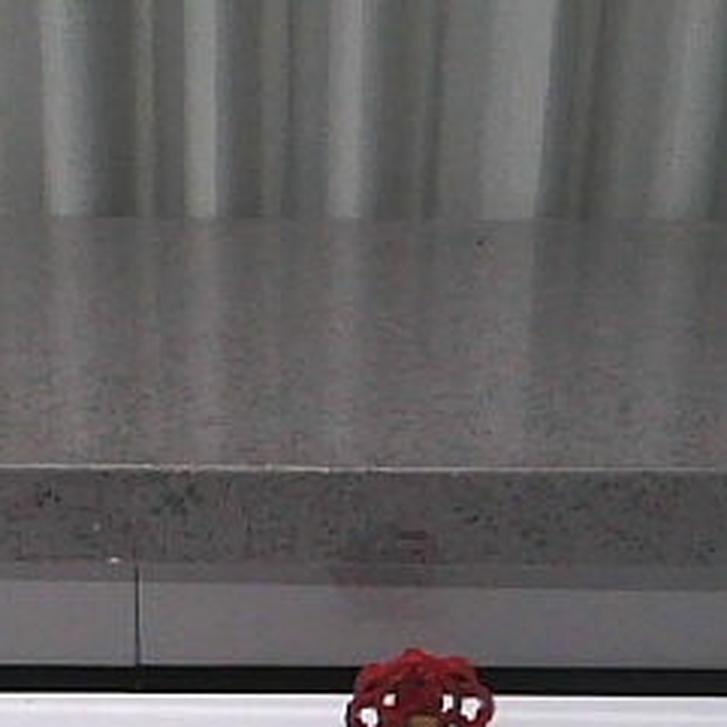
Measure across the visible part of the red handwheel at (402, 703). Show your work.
Actual size ≈ 5.2 cm
Endpoints: (347, 708), (491, 697)
Apparent size = √((491 − 347)² + (708 − 697)²) = 144 px
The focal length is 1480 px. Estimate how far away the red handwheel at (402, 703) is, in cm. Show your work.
Distance from the camera = focal length × actual size / apparent size = 1480 × 5.2 / 144 = 53.4 cm
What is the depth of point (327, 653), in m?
0.601
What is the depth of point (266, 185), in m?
1.065
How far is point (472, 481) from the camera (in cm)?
55.6
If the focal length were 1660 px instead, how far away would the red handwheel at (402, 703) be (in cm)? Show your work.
Distance from the camera = focal length × actual size / apparent size = 1660 × 5.2 / 144 = 59.9 cm
